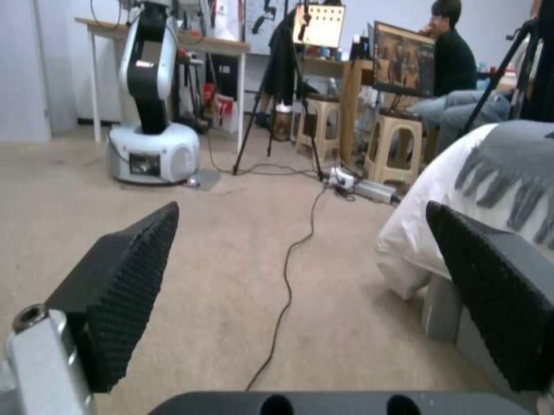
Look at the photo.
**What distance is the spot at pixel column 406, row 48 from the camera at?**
204.2 centimeters.

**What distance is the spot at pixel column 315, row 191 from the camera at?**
194.1 centimeters.

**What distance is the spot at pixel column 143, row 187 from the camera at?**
167.1 centimeters.

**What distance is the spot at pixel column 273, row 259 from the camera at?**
118.9 centimeters.

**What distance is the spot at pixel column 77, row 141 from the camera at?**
229.1 centimeters.

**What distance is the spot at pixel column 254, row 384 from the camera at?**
69.9 centimeters.

